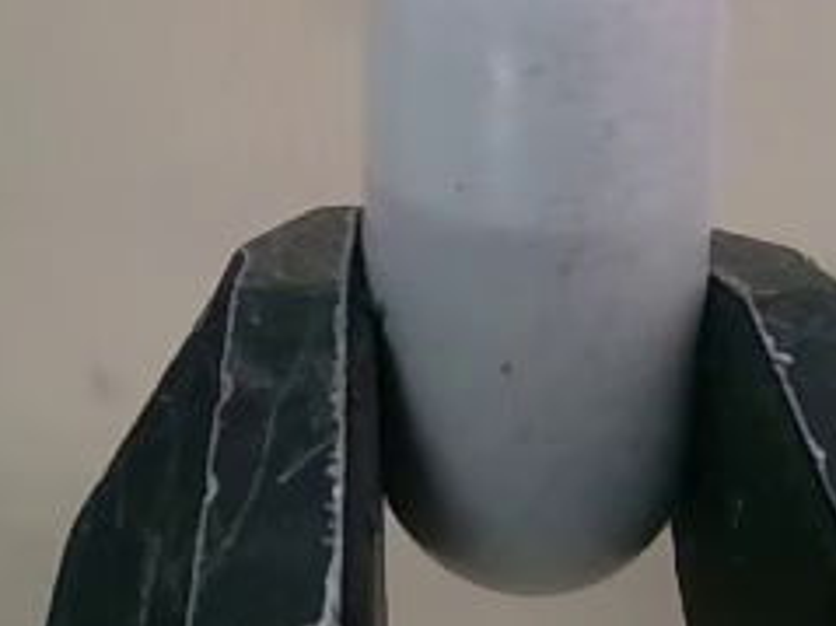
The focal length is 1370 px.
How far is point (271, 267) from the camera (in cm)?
7.9
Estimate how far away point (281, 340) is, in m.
0.072
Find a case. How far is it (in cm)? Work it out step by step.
Position in the image: (540, 145)
Opposite edges: (366, 161), (715, 177)
Span in pixels = √((715 − 366)² + (177 − 161)²) = 349 px
True span ≈ 2.0 cm
Distance from the camera = focal length × true span / span in pixels = 1370 × 2.0 / 349 = 7.9 cm
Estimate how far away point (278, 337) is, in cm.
7.2
